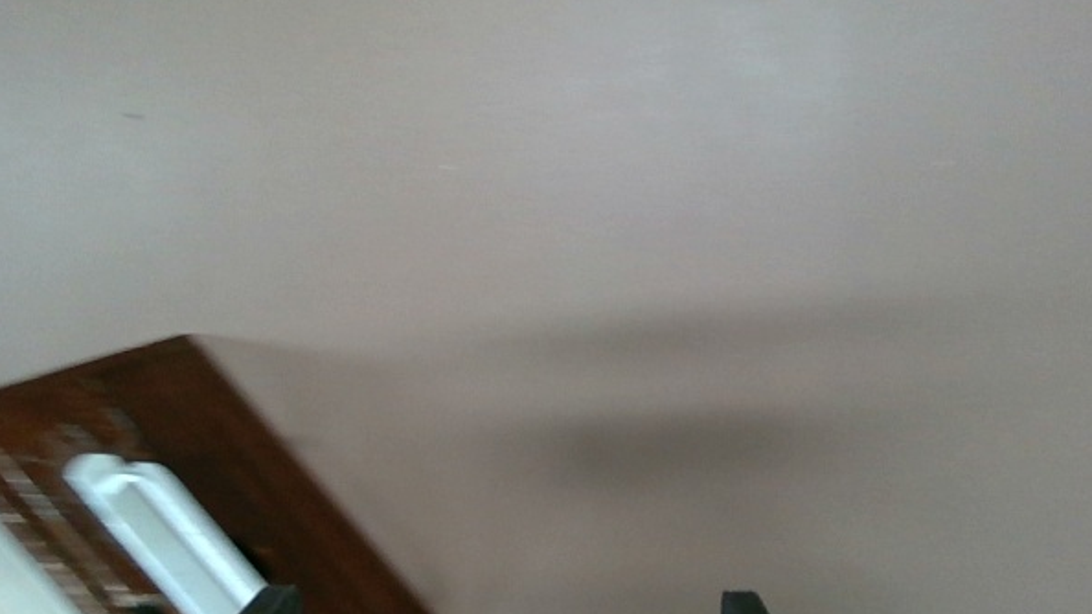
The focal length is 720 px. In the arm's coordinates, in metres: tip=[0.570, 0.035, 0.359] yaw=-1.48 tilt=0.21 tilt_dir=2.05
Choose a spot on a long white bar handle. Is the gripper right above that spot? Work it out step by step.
Long white bar handle: pixel (188, 568)
Where the gripper would land: (639, 287)
Error right in the picture ≈ -0.257 m
Error up in the picture ≈ -0.150 m
Picture right, in the arm's axes = (cos(yaw), sin(yaw)) = (cos(-1.48), sin(-1.48)) = (0.091, -0.996)
Picture up, in the arm's axes = (-sin(yaw), cos(yaw)) = (0.996, 0.091)
Move = error right × picture right + error up × picture up = -0.257 × (0.091, -0.996) + (-0.150) × (0.996, 0.091) = (-0.173, 0.242) m
New position = tip + move = (0.570, 0.035) + (-0.173, 0.242) = (0.397, 0.277) m
Distance to move = √((-0.173)² + 0.242²) = 0.297 m
Lined up (within 0.02 m)? 0.297 ≥ 0.02, so no
